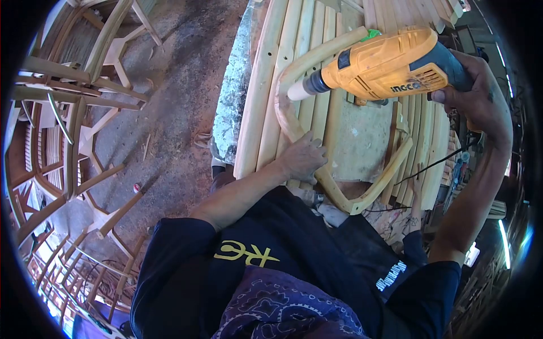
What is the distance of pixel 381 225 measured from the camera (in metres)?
2.005

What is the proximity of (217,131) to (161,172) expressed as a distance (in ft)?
3.062

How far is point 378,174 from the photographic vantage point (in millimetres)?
725

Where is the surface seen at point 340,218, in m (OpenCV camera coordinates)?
(0.496, 0.386, 1.097)

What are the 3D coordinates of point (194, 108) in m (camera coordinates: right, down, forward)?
(-0.533, -0.386, 1.120)

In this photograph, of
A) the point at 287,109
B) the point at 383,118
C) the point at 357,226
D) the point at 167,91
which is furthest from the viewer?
the point at 167,91

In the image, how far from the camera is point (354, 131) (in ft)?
2.070

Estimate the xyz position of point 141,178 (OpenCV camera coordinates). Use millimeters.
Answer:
(-999, 120, 1093)

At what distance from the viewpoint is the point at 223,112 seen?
0.487 meters

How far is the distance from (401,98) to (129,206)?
178.1cm

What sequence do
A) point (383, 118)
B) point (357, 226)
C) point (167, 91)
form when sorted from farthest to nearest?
point (167, 91) > point (357, 226) > point (383, 118)

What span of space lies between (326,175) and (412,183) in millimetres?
621

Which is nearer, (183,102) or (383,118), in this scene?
(383,118)

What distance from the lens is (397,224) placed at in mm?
2025

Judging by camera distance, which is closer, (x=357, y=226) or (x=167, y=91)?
(x=357, y=226)

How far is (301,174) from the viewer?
417mm

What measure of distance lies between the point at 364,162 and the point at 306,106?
0.406 m

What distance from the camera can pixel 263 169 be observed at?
396mm

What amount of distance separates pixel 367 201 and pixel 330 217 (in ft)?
2.211

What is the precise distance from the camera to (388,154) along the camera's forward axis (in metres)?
0.703

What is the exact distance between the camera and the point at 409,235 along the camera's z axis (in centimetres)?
65.9

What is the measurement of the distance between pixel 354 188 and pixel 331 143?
152.2 cm
